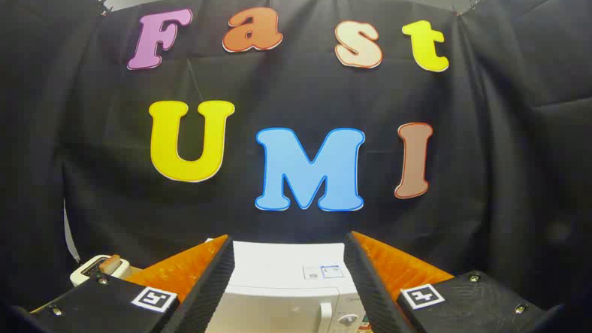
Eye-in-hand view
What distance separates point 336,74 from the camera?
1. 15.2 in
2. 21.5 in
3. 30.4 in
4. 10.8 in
3.
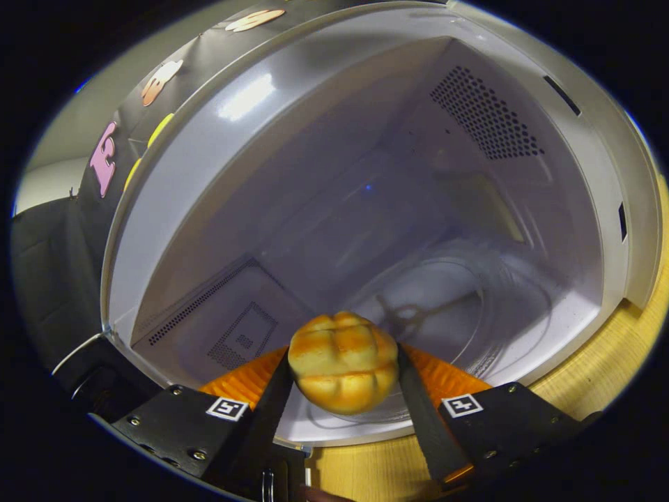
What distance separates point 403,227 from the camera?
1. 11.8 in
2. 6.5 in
1.
